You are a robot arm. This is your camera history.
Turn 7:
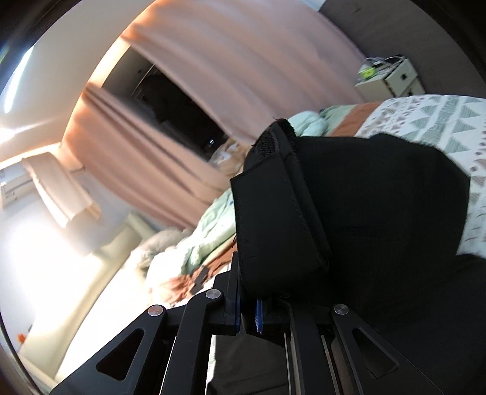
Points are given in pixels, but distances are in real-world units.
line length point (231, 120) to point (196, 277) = 39.9 inches
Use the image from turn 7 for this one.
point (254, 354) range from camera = 12.2 inches
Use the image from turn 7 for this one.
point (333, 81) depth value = 42.0 inches
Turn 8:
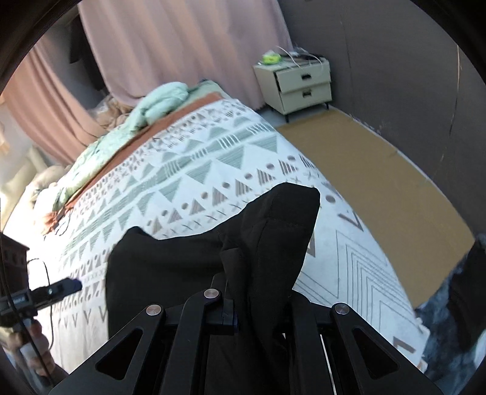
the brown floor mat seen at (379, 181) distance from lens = 28.2 inches
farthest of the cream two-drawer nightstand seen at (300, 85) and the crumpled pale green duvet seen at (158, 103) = the cream two-drawer nightstand
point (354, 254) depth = 8.1 inches
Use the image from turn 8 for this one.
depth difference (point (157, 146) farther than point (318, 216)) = 14.1 inches
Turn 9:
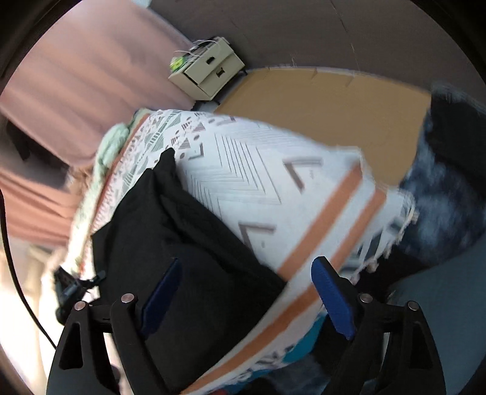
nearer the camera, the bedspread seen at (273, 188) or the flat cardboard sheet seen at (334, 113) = the bedspread
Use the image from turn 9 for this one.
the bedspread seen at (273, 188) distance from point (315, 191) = 1.7 inches
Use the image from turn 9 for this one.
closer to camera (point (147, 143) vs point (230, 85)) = point (147, 143)
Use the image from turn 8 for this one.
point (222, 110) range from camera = 23.5 inches
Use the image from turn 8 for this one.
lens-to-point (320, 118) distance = 44.5 inches
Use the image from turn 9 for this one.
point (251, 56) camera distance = 41.6 inches
